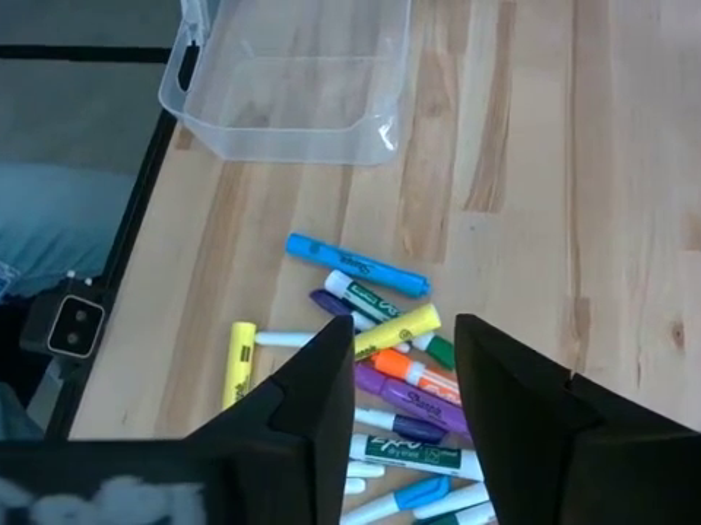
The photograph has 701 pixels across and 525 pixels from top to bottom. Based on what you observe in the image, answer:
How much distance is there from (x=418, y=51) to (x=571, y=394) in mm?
452

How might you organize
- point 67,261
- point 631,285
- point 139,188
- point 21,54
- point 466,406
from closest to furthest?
point 466,406
point 631,285
point 139,188
point 67,261
point 21,54

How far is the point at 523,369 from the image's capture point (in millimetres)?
75

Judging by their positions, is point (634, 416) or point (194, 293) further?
point (194, 293)

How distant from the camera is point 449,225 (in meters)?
0.39

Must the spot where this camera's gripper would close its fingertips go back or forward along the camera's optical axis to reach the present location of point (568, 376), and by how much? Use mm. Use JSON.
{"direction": "back", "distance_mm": 35}

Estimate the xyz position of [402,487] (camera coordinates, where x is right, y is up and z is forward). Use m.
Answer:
(0.036, -0.154, 0.323)

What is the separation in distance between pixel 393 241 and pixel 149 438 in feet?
0.80

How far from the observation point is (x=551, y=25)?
0.44 metres

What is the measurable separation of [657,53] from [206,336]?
46.6cm

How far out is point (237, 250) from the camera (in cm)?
41.2

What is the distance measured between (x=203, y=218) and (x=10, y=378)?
483 millimetres

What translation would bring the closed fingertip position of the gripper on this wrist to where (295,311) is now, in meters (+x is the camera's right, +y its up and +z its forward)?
(-0.058, -0.021, 0.274)

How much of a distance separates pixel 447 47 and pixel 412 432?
35.4 cm

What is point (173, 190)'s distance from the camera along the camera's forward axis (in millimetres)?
445

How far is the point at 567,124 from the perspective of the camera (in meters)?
0.40

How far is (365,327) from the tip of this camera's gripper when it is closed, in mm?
251

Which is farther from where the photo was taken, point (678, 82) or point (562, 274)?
point (678, 82)

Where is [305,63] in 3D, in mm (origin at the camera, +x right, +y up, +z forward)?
(-44, 200, 475)

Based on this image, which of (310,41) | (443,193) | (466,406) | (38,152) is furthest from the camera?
(38,152)

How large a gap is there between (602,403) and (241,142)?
393 mm

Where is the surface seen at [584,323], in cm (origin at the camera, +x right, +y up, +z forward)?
(17.3, -4.5, 34.2)

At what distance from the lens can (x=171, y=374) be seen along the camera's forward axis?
1.254ft

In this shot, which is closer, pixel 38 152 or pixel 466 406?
pixel 466 406

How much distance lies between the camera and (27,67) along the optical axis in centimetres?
177.7

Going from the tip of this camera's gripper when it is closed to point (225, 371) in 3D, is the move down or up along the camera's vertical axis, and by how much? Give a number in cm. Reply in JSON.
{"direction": "down", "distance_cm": 6.7}

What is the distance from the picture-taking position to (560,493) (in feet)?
0.20
